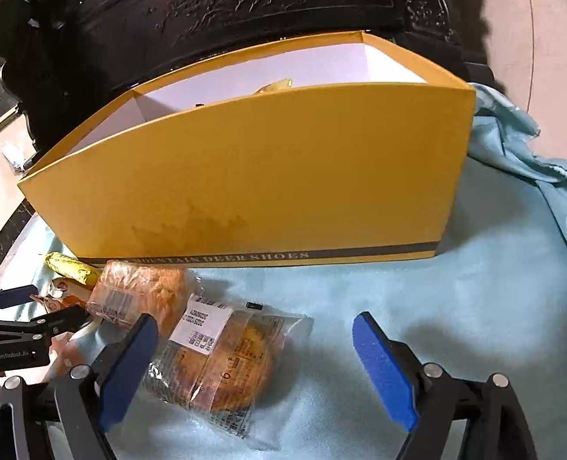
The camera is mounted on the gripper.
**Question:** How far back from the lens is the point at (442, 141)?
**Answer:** 10.4 cm

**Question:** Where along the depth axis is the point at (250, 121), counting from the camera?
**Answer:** 10.8 cm

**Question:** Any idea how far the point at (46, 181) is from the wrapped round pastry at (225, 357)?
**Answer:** 17.9 cm

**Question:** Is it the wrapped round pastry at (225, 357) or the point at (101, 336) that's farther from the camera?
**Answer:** The point at (101, 336)

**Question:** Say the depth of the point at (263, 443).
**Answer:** 10.7 cm

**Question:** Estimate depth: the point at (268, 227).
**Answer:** 15.8 cm

